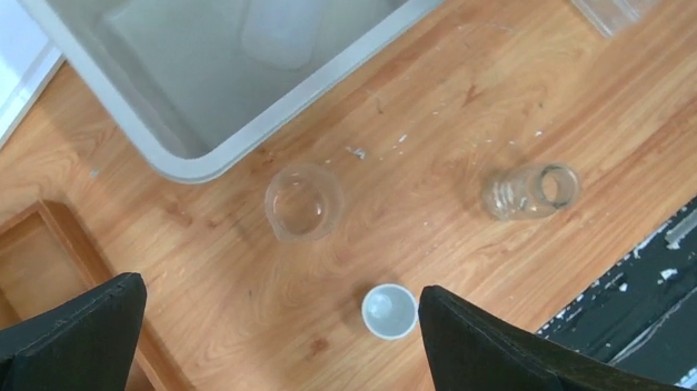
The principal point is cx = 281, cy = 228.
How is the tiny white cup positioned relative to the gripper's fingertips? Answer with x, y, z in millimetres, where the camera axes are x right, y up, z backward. [90, -44, -251]
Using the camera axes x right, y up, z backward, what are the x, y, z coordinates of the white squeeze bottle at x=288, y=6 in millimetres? [5, 183, -394]
